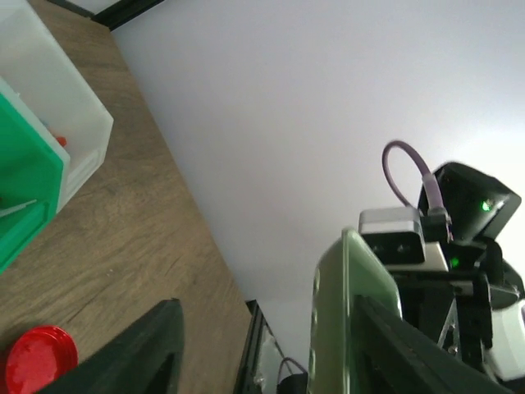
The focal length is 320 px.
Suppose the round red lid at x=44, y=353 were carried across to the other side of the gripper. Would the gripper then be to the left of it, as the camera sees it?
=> Yes
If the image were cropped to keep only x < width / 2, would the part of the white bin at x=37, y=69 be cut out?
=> No
